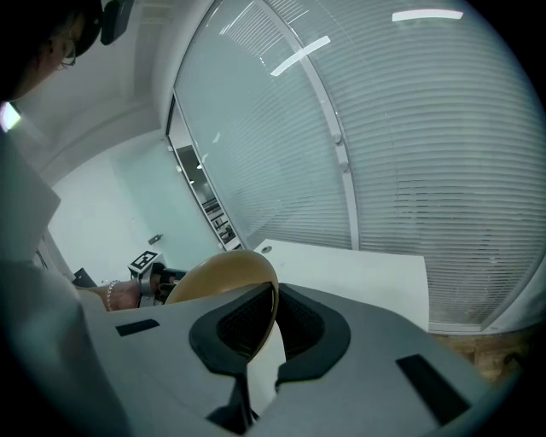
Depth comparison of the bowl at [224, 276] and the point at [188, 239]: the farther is the point at [188, 239].
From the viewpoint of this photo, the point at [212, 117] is 65.8 centimetres away.
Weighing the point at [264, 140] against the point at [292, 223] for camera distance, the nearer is the point at [264, 140].
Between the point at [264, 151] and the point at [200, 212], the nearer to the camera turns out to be the point at [264, 151].
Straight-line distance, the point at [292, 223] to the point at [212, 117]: 84.1 centimetres.
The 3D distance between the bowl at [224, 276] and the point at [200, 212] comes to 189.8 centimetres.
